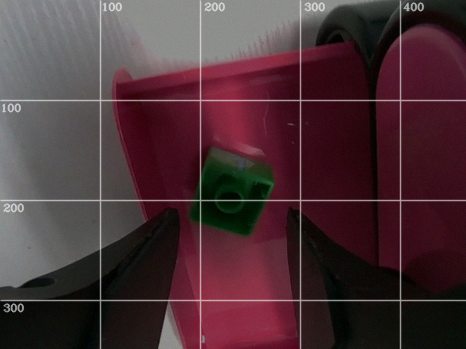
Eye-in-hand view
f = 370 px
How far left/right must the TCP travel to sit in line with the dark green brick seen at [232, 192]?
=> 0.001 meters to the left
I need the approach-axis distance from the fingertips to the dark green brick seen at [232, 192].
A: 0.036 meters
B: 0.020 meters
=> B
